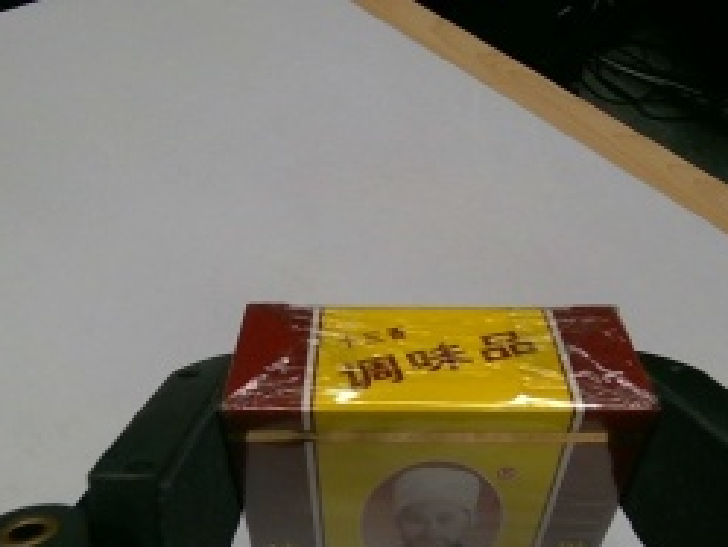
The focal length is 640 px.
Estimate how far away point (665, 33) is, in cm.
179.9
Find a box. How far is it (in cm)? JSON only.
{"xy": [440, 428], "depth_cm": 7.5}
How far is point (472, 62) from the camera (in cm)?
46.2
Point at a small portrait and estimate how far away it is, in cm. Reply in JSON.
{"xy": [431, 513], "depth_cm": 8.5}
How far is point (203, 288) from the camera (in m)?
0.290
